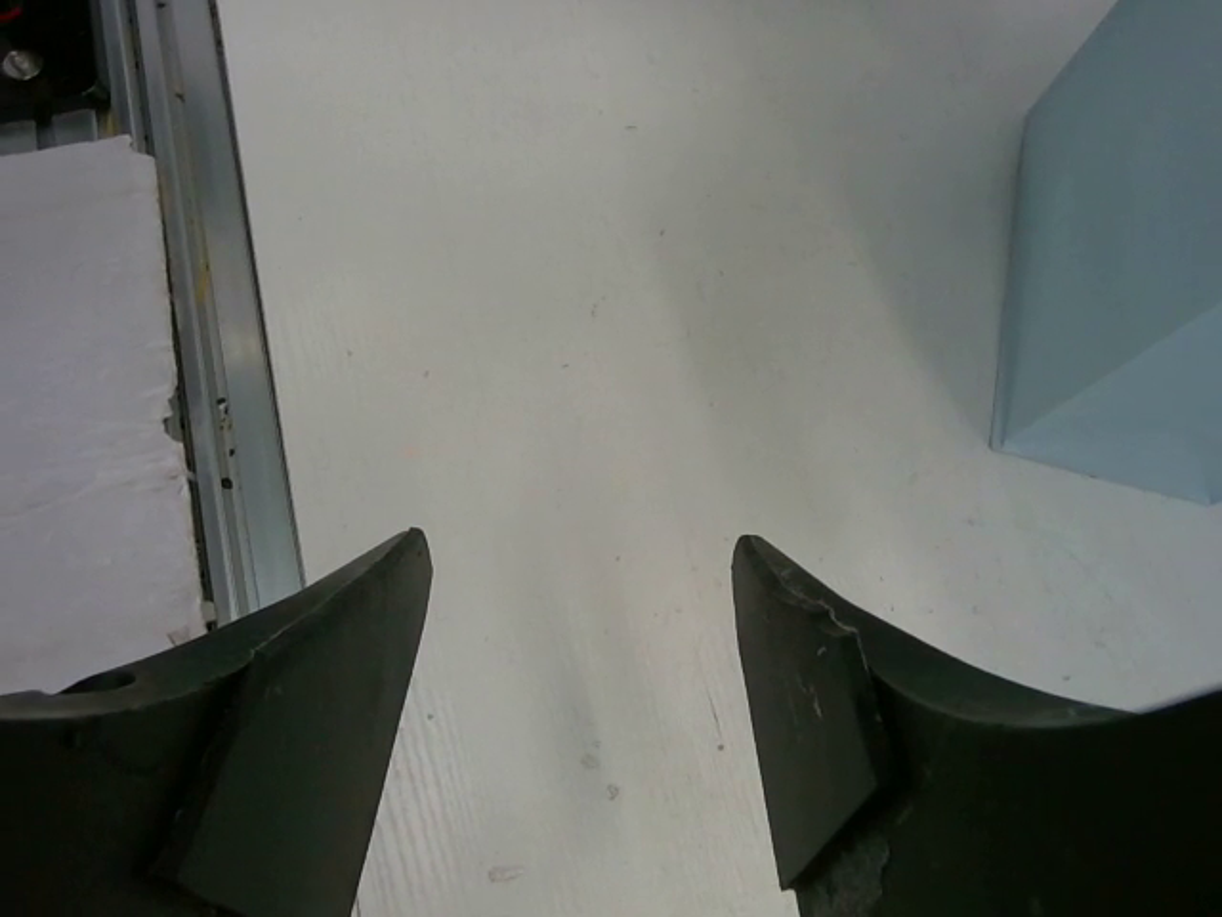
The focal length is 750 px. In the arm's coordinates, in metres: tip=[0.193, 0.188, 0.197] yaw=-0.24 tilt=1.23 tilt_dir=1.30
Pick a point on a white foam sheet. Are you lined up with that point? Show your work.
White foam sheet: pixel (77, 402)
Where the gripper would land if lowered vertically: (564, 648)
Error right in the picture ≈ -0.225 m
Error up in the picture ≈ 0.107 m
Picture right, in the arm's axes = (cos(yaw), sin(yaw)) = (cos(-0.24), sin(-0.24)) = (0.971, -0.238)
Picture up, in the arm's axes = (-sin(yaw), cos(yaw)) = (0.238, 0.971)
Move = error right * picture right + error up * picture up = -0.225 * (0.971, -0.238) + 0.107 * (0.238, 0.971) = (-0.193, 0.157) m
New position = tip + move = (0.193, 0.188) + (-0.193, 0.157) = (0.000, 0.345) m
Distance to move = sqrt((-0.193)^2 + 0.157^2) = 0.249 m
Lined up (within 0.02 m)? 0.249 >= 0.02, so no
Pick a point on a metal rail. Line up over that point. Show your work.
Metal rail: pixel (201, 383)
Where the gripper would land if lowered vertically: (564, 648)
Error right in the picture ≈ -0.174 m
Error up in the picture ≈ 0.120 m
Picture right, in the arm's axes = (cos(yaw), sin(yaw)) = (cos(-0.24), sin(-0.24)) = (0.971, -0.238)
Picture up, in the arm's axes = (-sin(yaw), cos(yaw)) = (0.238, 0.971)
Move = error right * picture right + error up * picture up = -0.174 * (0.971, -0.238) + 0.120 * (0.238, 0.971) = (-0.140, 0.158) m
New position = tip + move = (0.193, 0.188) + (-0.140, 0.158) = (0.053, 0.346) m
Distance to move = sqrt((-0.140)^2 + 0.158^2) = 0.211 m
Lined up before moving (within 0.02 m)? 0.211 >= 0.02, so no
